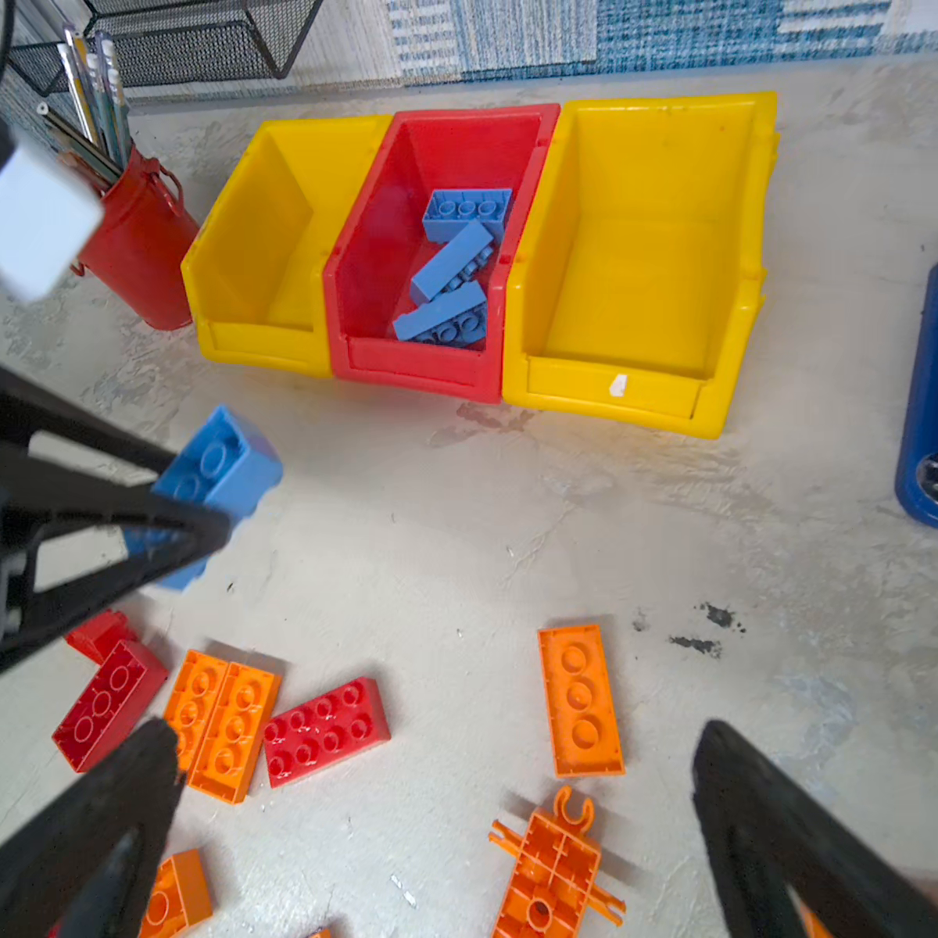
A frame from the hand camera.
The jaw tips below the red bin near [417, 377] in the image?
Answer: yes
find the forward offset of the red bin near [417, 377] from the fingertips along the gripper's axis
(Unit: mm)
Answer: 261 millimeters
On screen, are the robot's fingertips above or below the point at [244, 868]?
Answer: above
